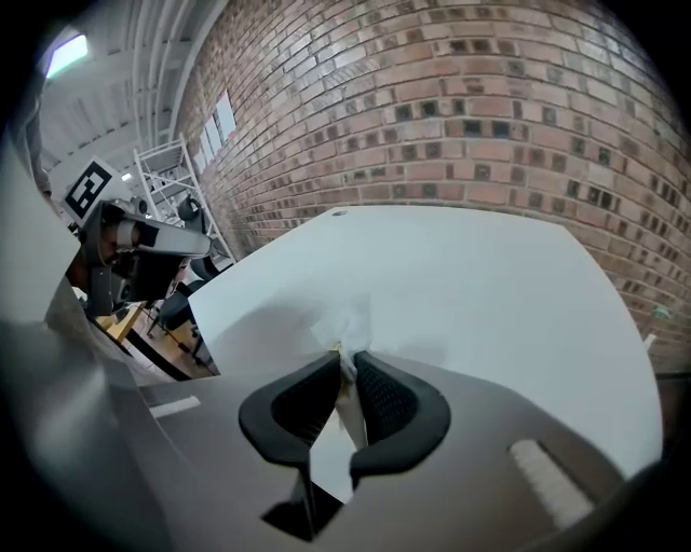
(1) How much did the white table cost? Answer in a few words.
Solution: Can't tell from the photo
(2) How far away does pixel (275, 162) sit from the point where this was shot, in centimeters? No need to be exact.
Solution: 69
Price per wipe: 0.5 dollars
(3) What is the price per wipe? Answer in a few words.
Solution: 0.5 dollars
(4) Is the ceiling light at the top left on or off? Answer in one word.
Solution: On
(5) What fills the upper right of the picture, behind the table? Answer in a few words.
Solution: A brick wall
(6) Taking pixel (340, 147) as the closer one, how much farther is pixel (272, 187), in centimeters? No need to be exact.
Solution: 31
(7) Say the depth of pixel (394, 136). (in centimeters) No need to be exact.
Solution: 40
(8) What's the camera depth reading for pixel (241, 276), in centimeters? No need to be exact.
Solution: 31
